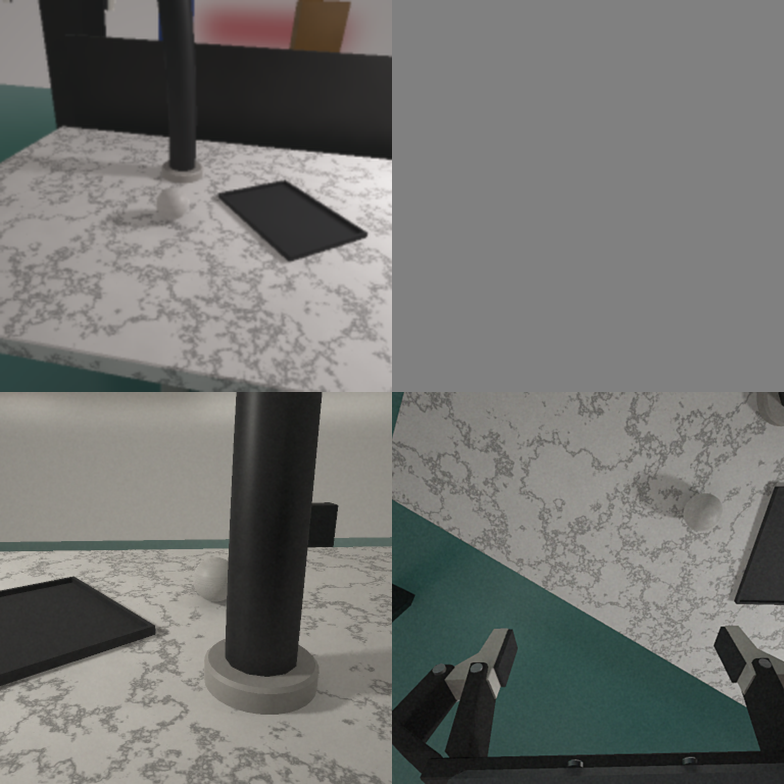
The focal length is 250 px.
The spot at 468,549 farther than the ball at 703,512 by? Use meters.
1.08 m behind.

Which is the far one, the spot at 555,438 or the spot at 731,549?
The spot at 731,549 is further.

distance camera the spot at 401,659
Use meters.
That's 1.95 m.

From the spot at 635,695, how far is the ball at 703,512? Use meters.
Just about 1.96 m.

